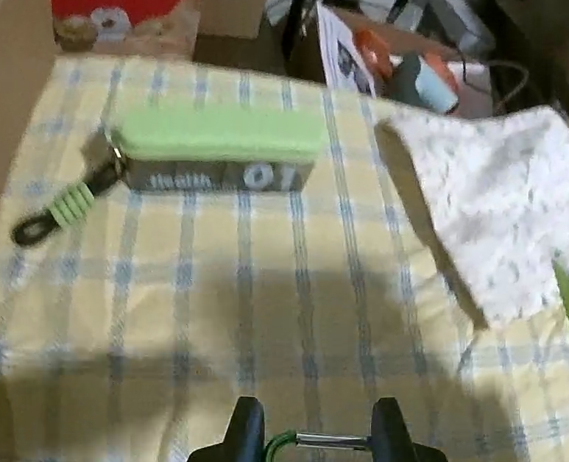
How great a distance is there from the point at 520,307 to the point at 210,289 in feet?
0.564

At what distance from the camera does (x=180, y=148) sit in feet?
0.680

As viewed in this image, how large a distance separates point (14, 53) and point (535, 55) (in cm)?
79.3

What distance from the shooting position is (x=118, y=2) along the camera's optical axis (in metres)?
0.480

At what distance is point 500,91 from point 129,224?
2.396 ft

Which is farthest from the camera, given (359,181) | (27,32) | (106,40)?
(106,40)

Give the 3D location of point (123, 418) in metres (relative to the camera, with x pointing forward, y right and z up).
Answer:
(0.164, -0.067, -0.073)

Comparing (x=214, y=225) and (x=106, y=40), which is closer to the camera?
(x=214, y=225)

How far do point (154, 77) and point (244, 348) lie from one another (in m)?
0.192

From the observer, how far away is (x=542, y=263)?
9.59 inches

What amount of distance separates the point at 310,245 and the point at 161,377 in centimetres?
10.3

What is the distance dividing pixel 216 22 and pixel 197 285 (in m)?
0.538

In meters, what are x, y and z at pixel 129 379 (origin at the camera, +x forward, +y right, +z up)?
(0.174, -0.066, -0.060)

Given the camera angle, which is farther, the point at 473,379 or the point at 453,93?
the point at 453,93

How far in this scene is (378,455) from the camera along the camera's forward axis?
94mm

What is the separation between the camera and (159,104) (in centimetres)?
27.1

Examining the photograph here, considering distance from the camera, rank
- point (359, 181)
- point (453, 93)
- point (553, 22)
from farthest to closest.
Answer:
1. point (553, 22)
2. point (453, 93)
3. point (359, 181)

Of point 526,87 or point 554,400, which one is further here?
point 526,87

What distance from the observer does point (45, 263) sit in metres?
0.195

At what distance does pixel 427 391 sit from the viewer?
204 millimetres

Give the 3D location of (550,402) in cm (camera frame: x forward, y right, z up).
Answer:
(21.6, 15.5, -9.5)

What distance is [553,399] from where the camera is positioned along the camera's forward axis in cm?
21.7

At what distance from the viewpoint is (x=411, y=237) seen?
0.259m
